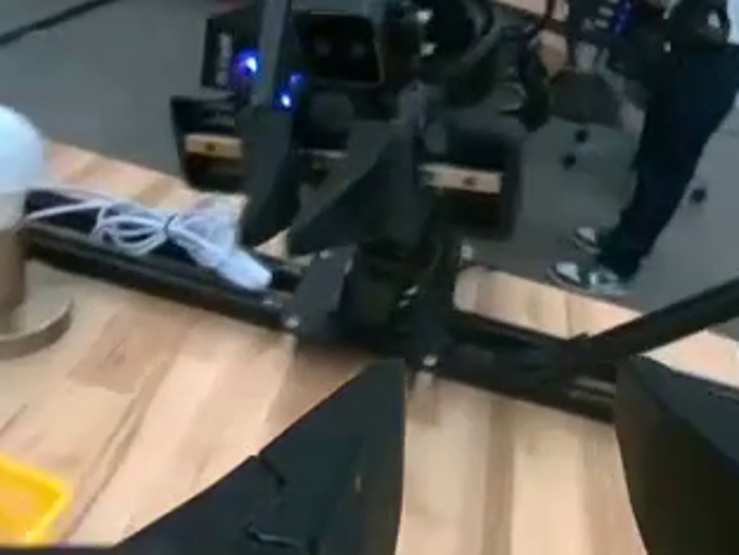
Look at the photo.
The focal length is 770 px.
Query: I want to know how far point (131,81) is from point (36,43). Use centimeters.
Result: ~48 centimeters
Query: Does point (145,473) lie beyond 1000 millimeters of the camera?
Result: no
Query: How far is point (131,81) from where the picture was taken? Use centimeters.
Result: ~324 centimeters
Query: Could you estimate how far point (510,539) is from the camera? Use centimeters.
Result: ~48 centimeters
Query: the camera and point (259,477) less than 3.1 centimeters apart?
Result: no
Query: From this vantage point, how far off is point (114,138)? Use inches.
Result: ~109 inches
